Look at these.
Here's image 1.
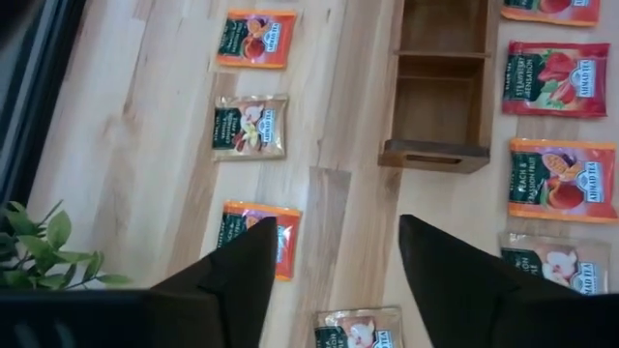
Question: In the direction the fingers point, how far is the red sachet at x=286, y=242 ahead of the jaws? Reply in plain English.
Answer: 15.1 cm along the approach axis.

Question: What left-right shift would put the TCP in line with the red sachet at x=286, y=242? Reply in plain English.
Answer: Should be 3.4 cm left.

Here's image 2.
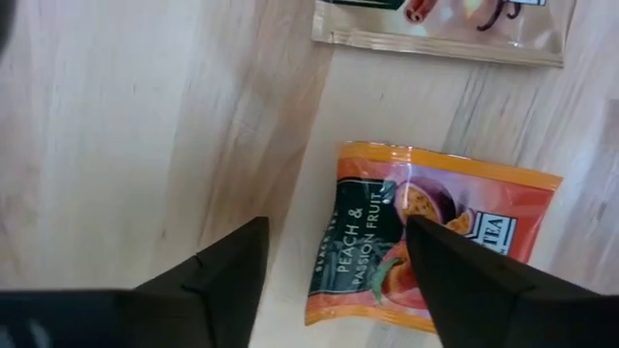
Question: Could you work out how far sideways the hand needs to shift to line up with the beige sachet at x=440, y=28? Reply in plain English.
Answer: Looks like 2.8 cm right.

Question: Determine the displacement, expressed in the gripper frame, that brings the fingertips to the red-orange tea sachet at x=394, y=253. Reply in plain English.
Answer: It needs 1.9 cm right, 0.6 cm down and 0.5 cm back.

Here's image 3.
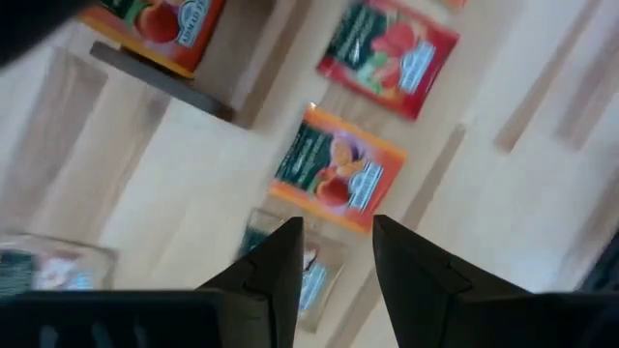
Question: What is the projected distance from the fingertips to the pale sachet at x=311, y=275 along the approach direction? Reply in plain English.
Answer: Still 8.7 cm.

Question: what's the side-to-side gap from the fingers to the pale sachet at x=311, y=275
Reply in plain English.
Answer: Roughly 1.0 cm left for the pale sachet at x=311, y=275.

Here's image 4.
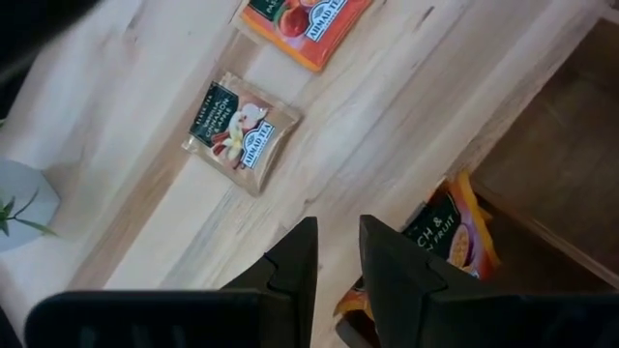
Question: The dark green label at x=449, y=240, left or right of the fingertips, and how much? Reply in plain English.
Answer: My estimate is 4.2 cm right.

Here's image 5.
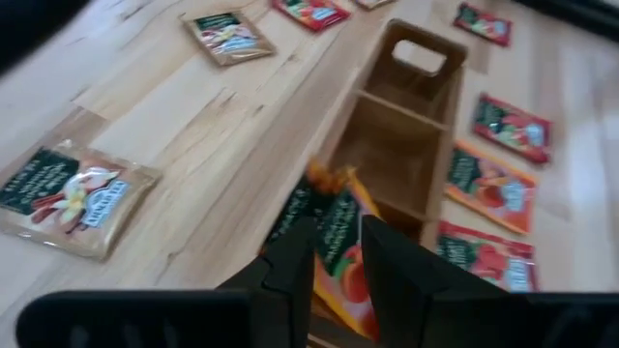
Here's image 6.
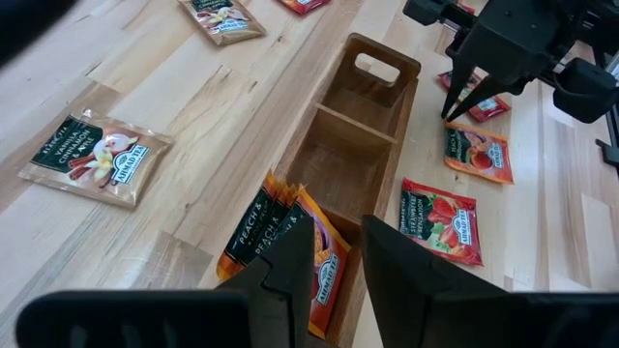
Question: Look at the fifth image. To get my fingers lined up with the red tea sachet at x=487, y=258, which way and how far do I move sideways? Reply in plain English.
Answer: 11.3 cm right.

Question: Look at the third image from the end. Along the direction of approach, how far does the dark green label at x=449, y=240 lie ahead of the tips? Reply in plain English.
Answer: 0.7 cm more.

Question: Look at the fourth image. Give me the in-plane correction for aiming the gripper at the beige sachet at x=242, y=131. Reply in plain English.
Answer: Slide 5.9 cm left and 1.1 cm up.

